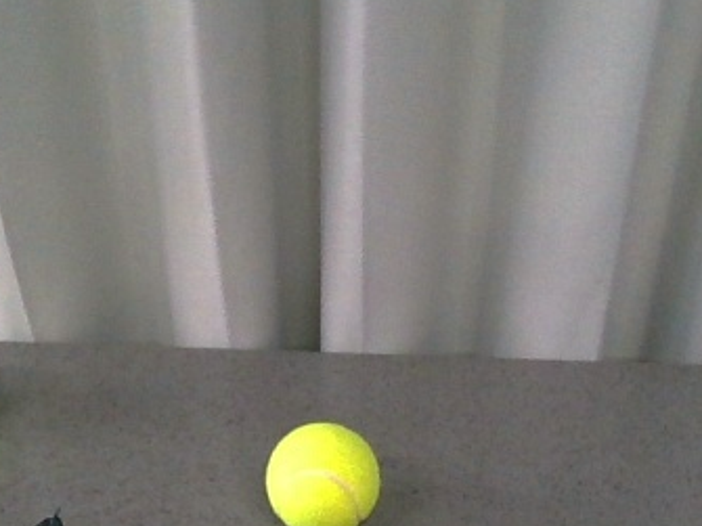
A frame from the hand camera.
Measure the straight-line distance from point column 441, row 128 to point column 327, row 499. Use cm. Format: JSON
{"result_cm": 29.6}
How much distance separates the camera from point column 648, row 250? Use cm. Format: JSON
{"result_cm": 67.1}
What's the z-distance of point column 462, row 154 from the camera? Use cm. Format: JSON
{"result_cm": 64.2}
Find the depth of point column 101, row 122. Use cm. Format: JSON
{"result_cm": 64.0}
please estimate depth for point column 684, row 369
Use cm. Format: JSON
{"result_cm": 68.0}
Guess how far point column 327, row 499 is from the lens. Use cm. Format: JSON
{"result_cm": 45.7}
